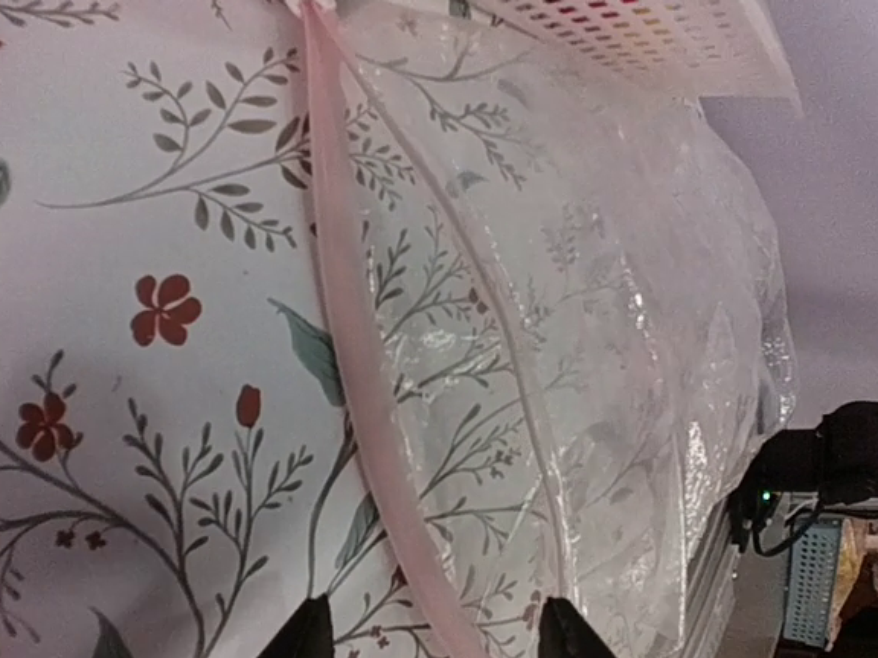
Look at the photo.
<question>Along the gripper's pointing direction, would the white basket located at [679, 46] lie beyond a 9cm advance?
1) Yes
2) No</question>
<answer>1</answer>
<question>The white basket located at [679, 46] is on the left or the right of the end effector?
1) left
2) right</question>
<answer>2</answer>
